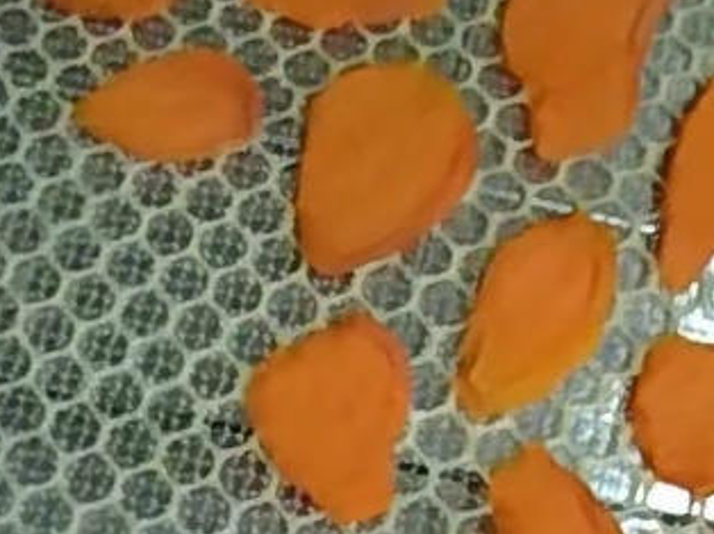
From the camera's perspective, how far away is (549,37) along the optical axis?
556 mm

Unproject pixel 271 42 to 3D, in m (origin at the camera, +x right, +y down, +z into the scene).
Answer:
(-0.035, -0.092, 0.563)

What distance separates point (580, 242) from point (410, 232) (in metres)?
0.065

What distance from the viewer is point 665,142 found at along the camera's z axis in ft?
1.805

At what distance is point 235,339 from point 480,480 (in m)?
0.106

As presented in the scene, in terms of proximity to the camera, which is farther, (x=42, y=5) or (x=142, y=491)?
(x=42, y=5)

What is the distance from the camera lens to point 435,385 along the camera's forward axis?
1.687 ft

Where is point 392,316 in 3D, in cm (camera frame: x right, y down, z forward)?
(1.3, 1.9, 52.0)

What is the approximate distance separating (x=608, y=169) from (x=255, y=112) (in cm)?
14.1

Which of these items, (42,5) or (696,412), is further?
(42,5)

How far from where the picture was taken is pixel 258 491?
1.641 feet

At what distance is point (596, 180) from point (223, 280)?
151mm

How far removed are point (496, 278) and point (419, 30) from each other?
0.114 metres

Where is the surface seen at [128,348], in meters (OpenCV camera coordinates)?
(-0.087, 0.031, 0.521)

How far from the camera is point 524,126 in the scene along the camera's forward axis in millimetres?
546

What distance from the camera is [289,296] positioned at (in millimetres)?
524

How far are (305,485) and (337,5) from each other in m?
0.196

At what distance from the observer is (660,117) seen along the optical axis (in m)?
0.554

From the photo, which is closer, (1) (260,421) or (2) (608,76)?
(1) (260,421)

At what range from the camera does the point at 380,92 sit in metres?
0.540

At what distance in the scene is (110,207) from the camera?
0.537 meters
